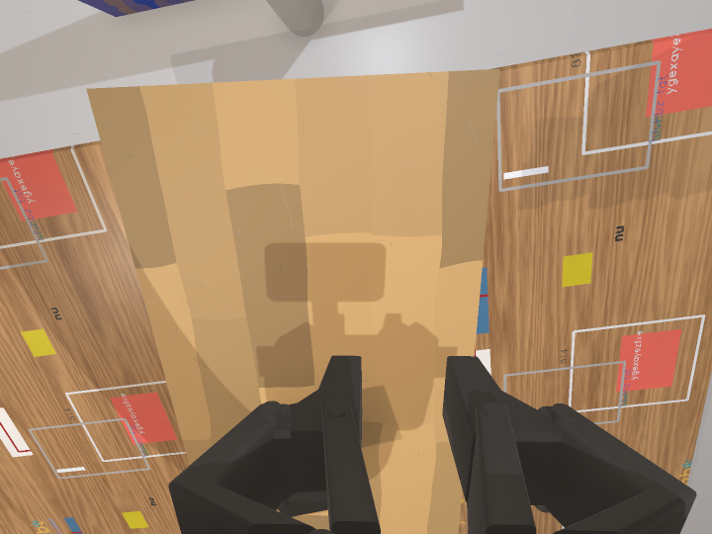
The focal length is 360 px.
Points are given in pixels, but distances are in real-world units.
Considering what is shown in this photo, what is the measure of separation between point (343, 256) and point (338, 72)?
73.8cm

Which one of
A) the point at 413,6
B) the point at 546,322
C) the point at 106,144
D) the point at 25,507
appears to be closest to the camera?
the point at 106,144

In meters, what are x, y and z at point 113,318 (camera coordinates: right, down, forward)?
(-0.163, 0.035, 0.245)

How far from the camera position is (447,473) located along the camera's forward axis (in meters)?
0.286

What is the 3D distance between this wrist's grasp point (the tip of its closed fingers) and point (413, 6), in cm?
89.3

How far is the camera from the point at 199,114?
19.7 cm

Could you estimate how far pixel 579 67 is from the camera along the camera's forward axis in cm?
18.5

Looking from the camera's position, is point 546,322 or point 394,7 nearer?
point 546,322

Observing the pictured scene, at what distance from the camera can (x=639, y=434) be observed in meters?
0.268

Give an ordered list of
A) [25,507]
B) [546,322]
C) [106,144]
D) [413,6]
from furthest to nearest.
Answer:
[413,6], [25,507], [546,322], [106,144]

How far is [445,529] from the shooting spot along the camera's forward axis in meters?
0.309

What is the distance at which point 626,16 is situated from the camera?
769 millimetres

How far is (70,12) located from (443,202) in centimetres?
102.9

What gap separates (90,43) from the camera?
81.4cm

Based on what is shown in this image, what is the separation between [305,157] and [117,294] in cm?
15.4

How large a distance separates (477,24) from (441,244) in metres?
0.785

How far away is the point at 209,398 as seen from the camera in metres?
0.266

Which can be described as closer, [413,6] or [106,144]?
[106,144]

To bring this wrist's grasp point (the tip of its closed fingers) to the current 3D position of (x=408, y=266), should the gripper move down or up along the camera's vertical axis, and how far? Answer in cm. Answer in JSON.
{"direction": "up", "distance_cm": 3.6}

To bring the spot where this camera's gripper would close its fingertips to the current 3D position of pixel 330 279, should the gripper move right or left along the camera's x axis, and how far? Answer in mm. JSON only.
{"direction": "left", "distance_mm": 30}

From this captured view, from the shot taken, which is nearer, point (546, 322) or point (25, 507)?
point (546, 322)

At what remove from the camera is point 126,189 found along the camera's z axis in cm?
21.3

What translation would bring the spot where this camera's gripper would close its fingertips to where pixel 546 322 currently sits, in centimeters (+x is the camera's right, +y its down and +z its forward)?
(10.9, 0.0, 12.7)

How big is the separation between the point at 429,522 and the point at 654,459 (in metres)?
0.180

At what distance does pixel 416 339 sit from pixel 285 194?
4.97 inches

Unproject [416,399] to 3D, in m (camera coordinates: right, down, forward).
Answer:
(0.044, 0.094, 0.261)

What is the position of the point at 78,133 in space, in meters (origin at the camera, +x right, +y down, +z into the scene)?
(-0.673, -0.322, 0.884)
